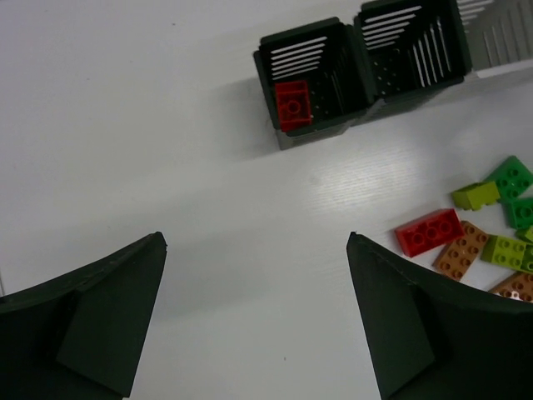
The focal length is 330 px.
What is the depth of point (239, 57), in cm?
37.6
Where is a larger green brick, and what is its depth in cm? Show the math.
Location: (504, 252)
Edges: (500, 265), (507, 238)
Size in pixels = √((507 − 500)² + (265 − 238)²) = 28 px
Real size ≈ 3.0 cm
Depth = focal length × real size / size in pixels = 330 × 3.0 / 28 = 35.4 cm
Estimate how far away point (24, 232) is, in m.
0.38
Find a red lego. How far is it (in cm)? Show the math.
Location: (425, 233)
Edges: (400, 244), (459, 220)
Size in pixels = √((459 − 400)² + (244 − 220)²) = 64 px
Real size ≈ 6.8 cm
Depth = focal length × real size / size in pixels = 330 × 6.8 / 64 = 35.1 cm
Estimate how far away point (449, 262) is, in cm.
35.9
